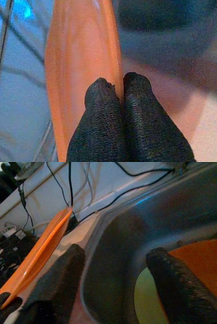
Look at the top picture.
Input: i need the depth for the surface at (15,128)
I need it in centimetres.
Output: That's 53.3 cm.
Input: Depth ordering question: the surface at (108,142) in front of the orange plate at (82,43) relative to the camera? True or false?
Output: True.
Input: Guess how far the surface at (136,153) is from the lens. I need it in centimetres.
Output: Maybe 6.3 cm.
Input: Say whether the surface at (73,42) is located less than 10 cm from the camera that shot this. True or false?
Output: False.
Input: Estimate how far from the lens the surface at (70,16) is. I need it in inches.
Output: Maybe 8.0 in.
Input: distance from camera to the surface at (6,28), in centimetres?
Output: The depth is 46.7 cm.
